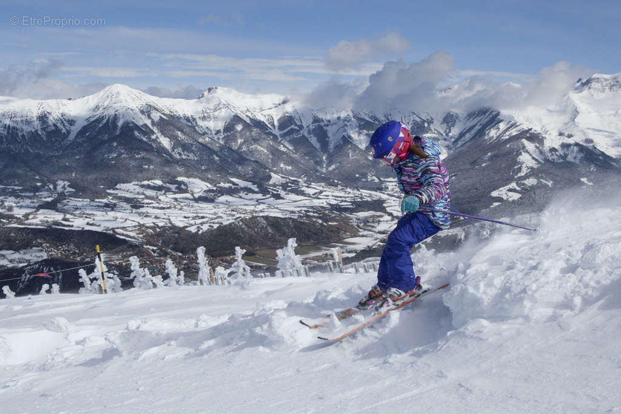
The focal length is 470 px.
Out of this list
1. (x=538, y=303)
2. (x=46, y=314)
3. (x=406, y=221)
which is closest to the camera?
(x=538, y=303)

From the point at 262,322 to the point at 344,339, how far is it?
4.59ft

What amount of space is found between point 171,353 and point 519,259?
16.0ft

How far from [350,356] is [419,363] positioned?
3.23 ft

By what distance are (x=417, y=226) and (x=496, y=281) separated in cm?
137

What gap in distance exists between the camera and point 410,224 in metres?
6.17

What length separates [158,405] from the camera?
15.9 feet

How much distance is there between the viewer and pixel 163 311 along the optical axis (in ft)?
38.3

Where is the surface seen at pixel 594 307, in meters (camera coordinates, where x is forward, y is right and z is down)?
(4.20, 2.53, 0.89)

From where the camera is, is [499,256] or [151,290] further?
[151,290]

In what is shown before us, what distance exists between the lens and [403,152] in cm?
624

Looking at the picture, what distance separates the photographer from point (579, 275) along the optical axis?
15.1 feet

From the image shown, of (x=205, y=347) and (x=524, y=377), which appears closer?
(x=524, y=377)

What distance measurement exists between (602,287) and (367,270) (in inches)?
489

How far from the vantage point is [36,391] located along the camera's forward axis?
247 inches

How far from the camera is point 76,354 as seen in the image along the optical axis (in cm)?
795

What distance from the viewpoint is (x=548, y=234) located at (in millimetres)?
7035

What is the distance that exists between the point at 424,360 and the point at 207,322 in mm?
4948

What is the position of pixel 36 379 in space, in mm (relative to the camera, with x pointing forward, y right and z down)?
(6914, -4024, 2535)

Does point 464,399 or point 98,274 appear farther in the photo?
point 98,274

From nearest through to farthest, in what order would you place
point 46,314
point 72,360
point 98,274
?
point 72,360, point 46,314, point 98,274

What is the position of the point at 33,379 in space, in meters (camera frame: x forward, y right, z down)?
(6.93, -4.08, 2.54)

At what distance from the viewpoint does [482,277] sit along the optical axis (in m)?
5.36
